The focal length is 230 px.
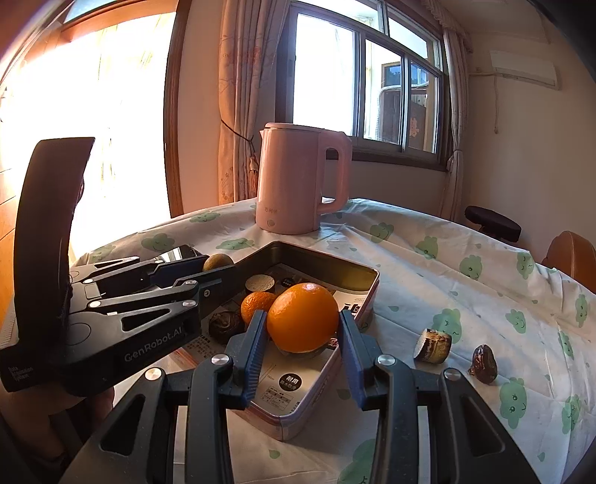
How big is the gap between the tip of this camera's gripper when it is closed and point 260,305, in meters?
0.08

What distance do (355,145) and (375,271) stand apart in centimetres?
136.3

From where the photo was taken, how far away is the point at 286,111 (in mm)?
1008

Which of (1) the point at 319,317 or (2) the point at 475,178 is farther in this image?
(2) the point at 475,178

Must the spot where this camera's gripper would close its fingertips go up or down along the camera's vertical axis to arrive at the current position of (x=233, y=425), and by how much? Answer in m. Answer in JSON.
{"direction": "down", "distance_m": 0.090}

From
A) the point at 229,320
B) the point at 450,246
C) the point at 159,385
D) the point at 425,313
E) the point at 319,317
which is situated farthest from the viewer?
the point at 450,246

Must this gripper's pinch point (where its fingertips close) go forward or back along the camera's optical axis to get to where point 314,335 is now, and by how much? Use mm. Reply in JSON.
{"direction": "back", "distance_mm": 23}

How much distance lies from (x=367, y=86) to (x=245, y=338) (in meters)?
1.74

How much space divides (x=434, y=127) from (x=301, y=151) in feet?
6.97

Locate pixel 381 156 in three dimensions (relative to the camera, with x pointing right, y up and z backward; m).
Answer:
(0.564, 0.694, -1.417)

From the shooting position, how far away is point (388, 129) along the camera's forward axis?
1500 millimetres

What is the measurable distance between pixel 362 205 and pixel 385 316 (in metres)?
0.29

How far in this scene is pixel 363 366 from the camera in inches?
2.91

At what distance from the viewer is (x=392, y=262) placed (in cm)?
34.5

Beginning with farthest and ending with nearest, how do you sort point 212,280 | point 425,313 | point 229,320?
point 425,313
point 229,320
point 212,280

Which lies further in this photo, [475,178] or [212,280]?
[475,178]

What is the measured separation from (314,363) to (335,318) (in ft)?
0.34

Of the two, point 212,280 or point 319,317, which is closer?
point 319,317

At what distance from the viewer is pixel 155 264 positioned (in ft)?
0.49

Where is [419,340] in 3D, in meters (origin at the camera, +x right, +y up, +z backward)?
(0.119, -0.084, -0.197)

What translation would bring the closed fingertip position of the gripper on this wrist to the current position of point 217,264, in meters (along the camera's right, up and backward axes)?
(-0.065, 0.030, -0.039)

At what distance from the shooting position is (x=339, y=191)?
16.54 inches

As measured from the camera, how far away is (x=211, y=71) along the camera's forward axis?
719 millimetres

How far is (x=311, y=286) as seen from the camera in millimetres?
119

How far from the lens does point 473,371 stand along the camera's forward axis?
15.6 centimetres

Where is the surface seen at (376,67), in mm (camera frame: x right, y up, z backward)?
(562, 1404, -1194)

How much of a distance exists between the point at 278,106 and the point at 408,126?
114.6cm
